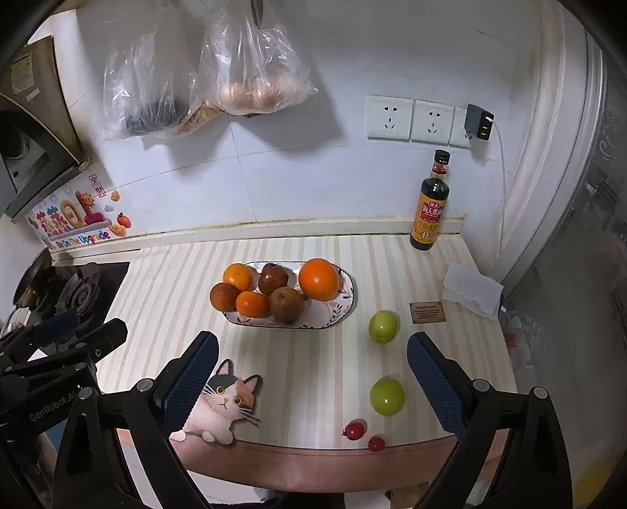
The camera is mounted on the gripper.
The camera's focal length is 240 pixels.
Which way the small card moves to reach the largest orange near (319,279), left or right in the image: left.
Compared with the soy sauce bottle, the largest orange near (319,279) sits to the left in the photo.
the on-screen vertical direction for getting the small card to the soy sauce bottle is up
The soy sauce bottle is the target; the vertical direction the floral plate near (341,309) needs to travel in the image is up.
